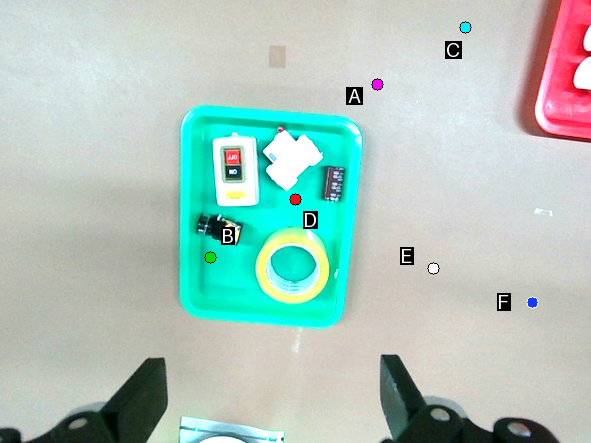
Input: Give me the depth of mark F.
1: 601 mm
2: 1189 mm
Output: 1: 601 mm
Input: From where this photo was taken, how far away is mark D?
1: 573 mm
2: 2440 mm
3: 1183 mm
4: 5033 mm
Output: 1: 573 mm
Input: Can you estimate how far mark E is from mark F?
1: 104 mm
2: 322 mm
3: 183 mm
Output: 3: 183 mm
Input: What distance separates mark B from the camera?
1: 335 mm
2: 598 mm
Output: 2: 598 mm
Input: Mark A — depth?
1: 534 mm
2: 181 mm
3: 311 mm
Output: 1: 534 mm
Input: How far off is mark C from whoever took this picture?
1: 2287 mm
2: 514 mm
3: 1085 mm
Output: 2: 514 mm
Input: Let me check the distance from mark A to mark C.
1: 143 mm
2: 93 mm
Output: 1: 143 mm
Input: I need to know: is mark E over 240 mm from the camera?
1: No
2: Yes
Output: 2: Yes
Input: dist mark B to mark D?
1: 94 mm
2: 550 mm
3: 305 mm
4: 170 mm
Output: 4: 170 mm
